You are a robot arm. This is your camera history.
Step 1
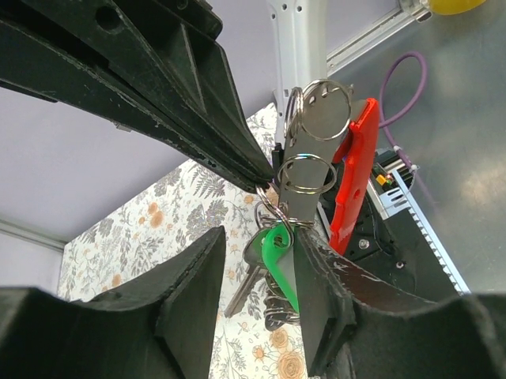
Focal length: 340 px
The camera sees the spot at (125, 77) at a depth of 119 mm.
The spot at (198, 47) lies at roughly 159 mm from the camera.
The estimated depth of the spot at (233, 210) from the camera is 635 mm.
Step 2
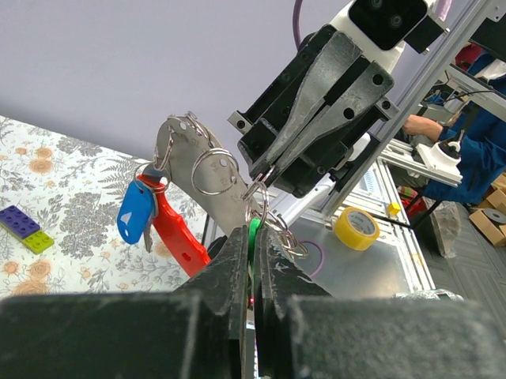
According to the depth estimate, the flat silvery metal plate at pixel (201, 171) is 168 mm from the camera.
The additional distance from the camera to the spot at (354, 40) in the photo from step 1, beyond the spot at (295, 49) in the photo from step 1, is 270 mm.
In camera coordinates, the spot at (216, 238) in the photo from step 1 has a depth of 128 mm.
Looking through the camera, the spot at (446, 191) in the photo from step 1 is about 431 mm away.
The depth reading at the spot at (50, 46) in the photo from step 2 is 659 mm.
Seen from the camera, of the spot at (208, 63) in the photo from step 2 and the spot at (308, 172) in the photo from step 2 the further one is the spot at (208, 63) in the photo from step 2.
